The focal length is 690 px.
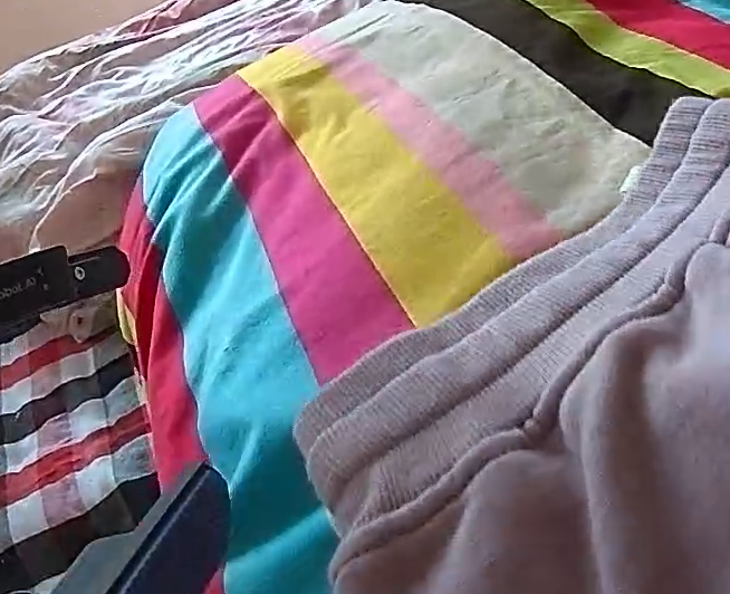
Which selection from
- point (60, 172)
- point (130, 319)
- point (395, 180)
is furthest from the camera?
point (60, 172)

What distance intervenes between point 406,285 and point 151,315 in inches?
7.61

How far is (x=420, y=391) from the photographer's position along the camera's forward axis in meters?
0.19

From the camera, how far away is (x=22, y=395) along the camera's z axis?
657mm

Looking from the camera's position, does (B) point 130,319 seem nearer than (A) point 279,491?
No

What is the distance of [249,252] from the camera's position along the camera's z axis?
36.0 centimetres

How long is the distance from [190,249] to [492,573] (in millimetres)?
291

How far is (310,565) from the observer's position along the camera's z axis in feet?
0.74

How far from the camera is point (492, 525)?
151 mm

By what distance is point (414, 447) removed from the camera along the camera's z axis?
176 mm

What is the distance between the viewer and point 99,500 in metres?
0.54

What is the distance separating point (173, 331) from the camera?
36.7 centimetres

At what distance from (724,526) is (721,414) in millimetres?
27

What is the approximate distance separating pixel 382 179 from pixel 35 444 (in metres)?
0.47

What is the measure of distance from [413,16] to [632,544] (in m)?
0.40

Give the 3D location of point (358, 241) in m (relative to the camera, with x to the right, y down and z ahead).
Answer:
(-0.003, -0.024, 0.307)

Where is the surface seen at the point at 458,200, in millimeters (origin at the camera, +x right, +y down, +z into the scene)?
(40, -42, 297)

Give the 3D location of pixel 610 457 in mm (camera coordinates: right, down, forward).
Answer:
(55, 37, 149)

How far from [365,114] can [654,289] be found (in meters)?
0.24

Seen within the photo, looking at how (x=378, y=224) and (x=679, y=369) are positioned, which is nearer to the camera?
(x=679, y=369)

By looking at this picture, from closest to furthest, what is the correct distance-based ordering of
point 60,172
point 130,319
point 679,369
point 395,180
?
point 679,369 → point 395,180 → point 130,319 → point 60,172

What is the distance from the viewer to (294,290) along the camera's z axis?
311 mm

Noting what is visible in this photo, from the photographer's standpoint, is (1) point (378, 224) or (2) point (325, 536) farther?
(1) point (378, 224)
